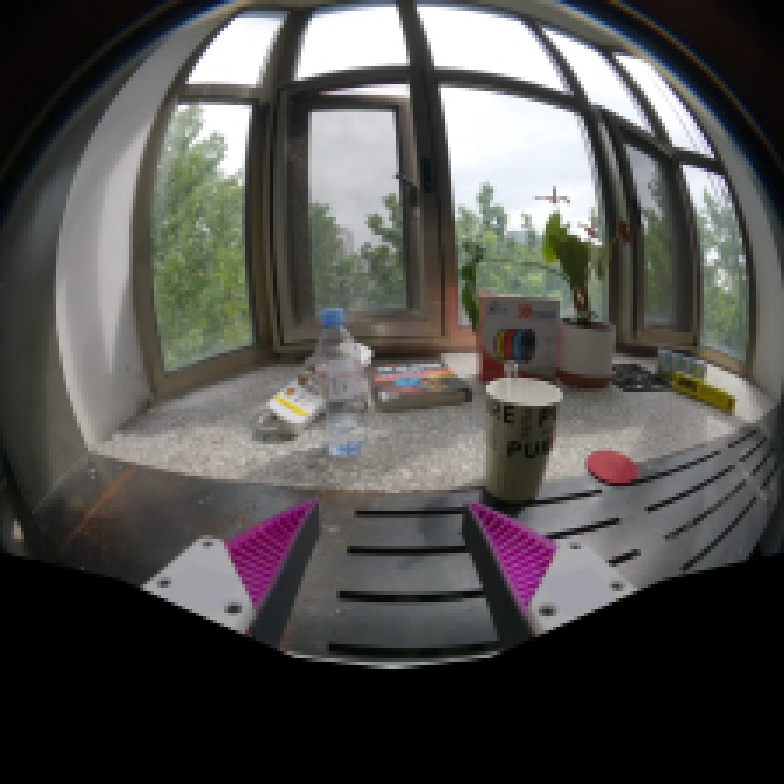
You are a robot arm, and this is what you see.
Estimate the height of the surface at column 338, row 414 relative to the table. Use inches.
2.7 inches

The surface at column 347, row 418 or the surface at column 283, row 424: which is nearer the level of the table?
The surface at column 283, row 424

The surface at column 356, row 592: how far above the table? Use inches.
0.0 inches

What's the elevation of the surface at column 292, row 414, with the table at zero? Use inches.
1.5 inches

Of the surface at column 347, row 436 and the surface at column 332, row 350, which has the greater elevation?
The surface at column 332, row 350

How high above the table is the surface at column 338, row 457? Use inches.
0.0 inches

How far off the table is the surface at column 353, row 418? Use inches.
2.4 inches

